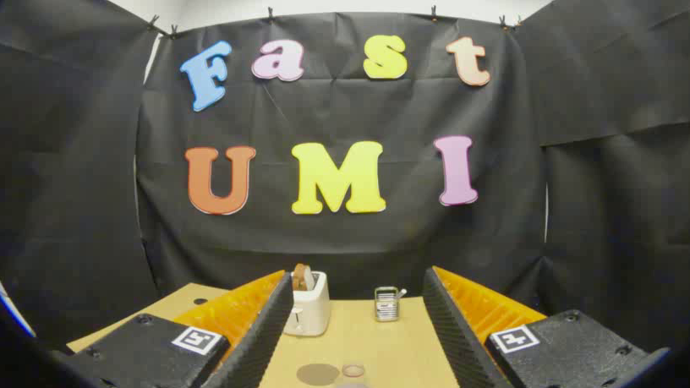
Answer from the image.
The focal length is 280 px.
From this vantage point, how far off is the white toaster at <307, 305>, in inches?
26.2in
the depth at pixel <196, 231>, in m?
1.057m
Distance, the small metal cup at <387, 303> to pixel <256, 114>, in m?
0.953m
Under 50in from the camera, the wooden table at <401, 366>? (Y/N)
Y
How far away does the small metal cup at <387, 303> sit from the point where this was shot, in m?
0.764m
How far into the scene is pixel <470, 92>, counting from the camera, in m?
1.026m
